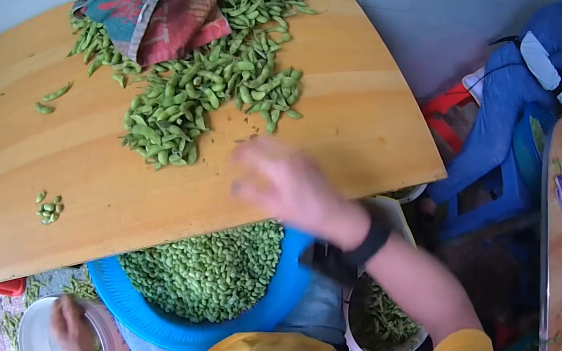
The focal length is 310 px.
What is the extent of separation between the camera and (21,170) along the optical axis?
1.153 ft

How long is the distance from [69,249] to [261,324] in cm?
34.5

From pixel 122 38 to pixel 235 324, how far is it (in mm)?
546

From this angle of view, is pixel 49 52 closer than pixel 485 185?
Yes

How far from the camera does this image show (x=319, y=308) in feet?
1.689

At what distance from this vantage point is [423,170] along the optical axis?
1.543ft

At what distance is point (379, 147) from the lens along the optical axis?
468 mm

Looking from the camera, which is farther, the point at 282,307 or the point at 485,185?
the point at 485,185

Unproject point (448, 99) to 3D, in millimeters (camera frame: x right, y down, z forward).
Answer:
(805, -393, 1291)

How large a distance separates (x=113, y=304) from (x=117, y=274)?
0.254 ft

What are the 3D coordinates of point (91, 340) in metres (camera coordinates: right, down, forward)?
(-0.233, 0.196, 0.284)

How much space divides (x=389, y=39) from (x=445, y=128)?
487mm

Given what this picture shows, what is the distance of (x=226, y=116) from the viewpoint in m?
0.440

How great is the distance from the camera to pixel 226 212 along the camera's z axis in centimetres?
39.4

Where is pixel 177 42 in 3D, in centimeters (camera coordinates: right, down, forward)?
(-15.4, -21.2, 42.7)

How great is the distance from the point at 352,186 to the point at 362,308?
0.550 m

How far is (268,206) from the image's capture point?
0.304 metres

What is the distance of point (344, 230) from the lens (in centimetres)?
28.5

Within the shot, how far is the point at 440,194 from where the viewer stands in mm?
1204

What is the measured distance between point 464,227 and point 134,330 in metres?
1.234
